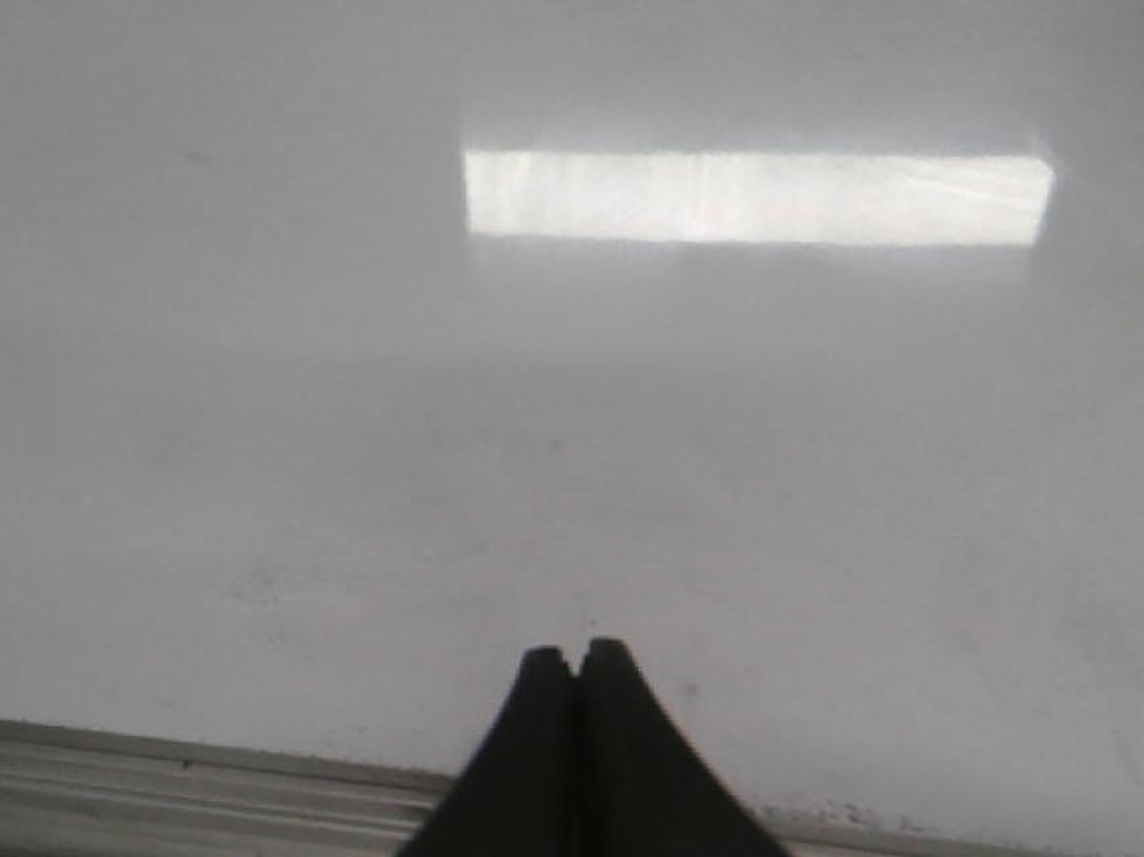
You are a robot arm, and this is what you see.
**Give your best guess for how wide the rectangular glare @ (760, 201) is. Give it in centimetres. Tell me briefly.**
In reality, the rectangular glare @ (760, 201) is 1.6 cm wide.

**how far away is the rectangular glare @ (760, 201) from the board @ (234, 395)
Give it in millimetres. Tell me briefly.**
The rectangular glare @ (760, 201) lies at a distance from the board @ (234, 395) of about 98 mm.

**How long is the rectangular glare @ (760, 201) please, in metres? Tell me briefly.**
The maximum extent of the rectangular glare @ (760, 201) is roughly 0.098 m.

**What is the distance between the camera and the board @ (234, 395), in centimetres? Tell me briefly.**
Along the camera's viewing axis, the board @ (234, 395) is 17.2 cm out.

